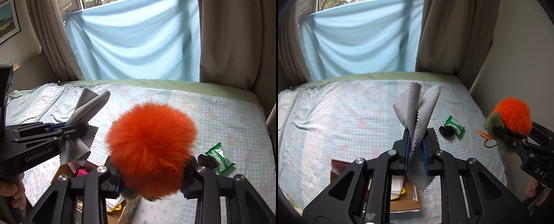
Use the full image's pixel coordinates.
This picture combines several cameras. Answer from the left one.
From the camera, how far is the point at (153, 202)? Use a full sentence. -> The camera is separated from the point at (153, 202) by 14.9 inches.
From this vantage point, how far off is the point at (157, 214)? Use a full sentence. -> The depth of the point at (157, 214) is 13.4 inches.
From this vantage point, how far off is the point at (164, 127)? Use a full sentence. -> The z-distance from the camera to the point at (164, 127) is 3.1 inches.
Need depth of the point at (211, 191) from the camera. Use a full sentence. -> Along the camera's viewing axis, the point at (211, 191) is 2.1 inches out.
